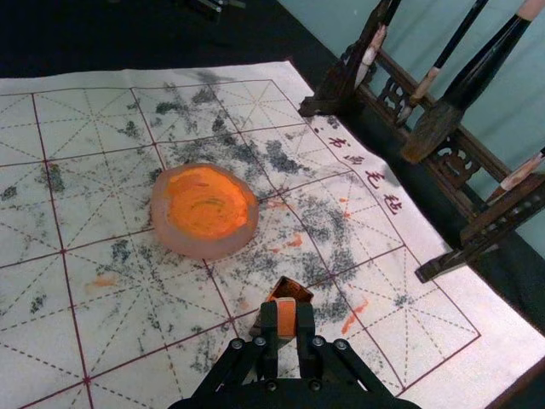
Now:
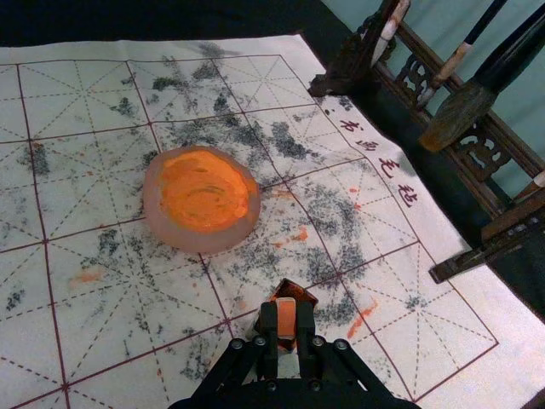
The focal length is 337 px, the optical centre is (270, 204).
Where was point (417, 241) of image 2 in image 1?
[403, 245]
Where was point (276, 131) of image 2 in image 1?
[270, 149]
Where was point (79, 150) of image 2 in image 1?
[91, 169]
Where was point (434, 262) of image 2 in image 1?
[419, 264]
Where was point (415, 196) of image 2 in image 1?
[399, 204]
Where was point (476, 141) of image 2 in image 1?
[450, 153]
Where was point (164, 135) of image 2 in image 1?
[168, 154]
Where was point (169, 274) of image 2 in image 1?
[177, 279]
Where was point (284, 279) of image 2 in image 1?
[282, 277]
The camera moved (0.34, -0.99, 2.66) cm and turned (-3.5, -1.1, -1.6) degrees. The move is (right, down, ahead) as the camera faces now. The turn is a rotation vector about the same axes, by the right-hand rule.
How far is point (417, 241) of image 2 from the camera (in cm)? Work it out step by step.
Same point in image 1: (403, 245)
Lens distortion: small
Corrected for the turn = (403, 245) rotated by (3.5, 1.1, 1.6) degrees = (409, 228)
Parallax in y = 228 - 241 = -13 px
Pixels from centre = 228 - 204 = 24 px
Depth = (focal length × move down - pixels from centre × move ahead) / parallax = (337 × (-0.99) - 24 × 2.66) / (-13) = (-333.63 - 63.84) / (-13) = -397.47 / (-13) = 30.6 cm
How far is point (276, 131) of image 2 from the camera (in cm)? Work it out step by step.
Same point in image 1: (270, 149)
Lens distortion: small
Corrected for the turn = (270, 149) rotated by (3.5, 1.1, 1.6) degrees = (278, 128)
Parallax in y = 128 - 131 = -3 px, too small to triangulate
Depth ≈ 35.5 cm
